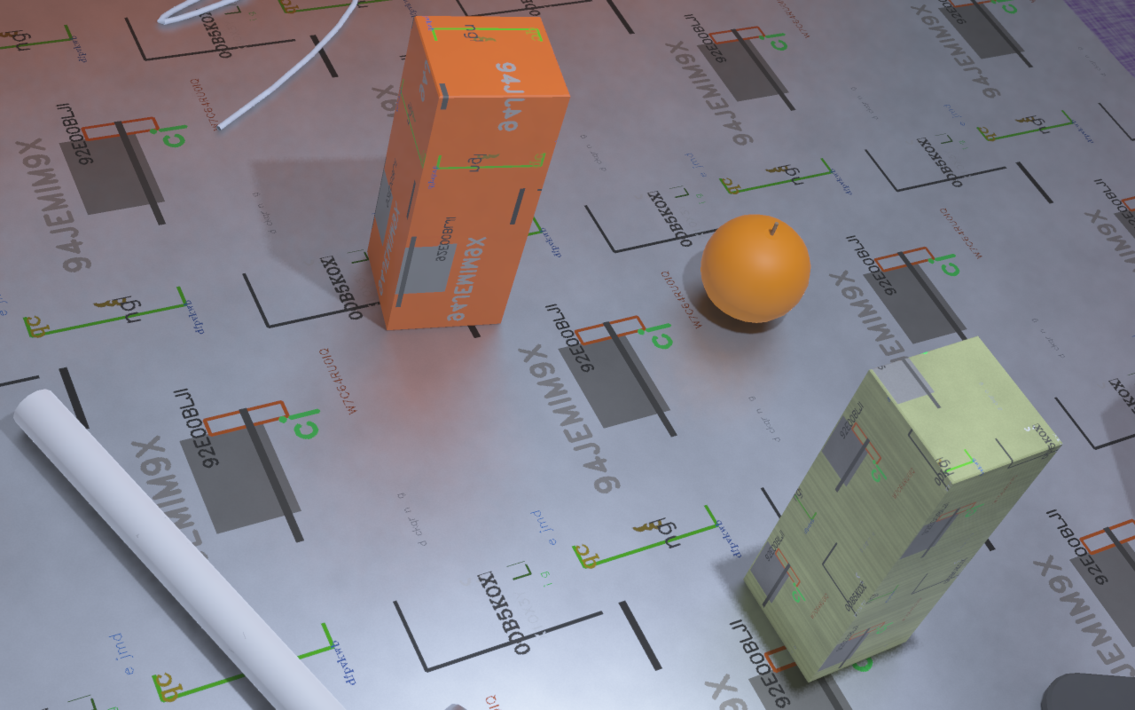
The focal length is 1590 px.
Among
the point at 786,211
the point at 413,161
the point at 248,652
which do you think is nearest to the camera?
the point at 248,652

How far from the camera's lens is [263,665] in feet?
2.600

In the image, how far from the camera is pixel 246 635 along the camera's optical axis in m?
0.799

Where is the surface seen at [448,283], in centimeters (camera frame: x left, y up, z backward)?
(7.2, 4.3, -95.6)

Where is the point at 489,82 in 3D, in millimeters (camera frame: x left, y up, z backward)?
(41, 145, -848)

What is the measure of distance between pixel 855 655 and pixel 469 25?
411mm

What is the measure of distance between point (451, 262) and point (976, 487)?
1.123 feet

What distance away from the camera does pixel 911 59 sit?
128.1 centimetres

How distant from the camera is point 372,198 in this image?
104.6 cm

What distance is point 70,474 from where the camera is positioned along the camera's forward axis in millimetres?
843

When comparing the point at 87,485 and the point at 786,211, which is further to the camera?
the point at 786,211

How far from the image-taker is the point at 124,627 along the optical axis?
0.814 m

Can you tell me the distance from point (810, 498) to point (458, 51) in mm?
305

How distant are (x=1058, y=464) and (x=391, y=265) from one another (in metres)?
0.452

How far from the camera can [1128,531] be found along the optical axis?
1.014m

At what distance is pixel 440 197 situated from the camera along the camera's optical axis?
2.933 ft

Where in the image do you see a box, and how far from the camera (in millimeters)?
(897,504), 778 millimeters

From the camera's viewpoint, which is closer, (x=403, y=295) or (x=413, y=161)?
(x=413, y=161)
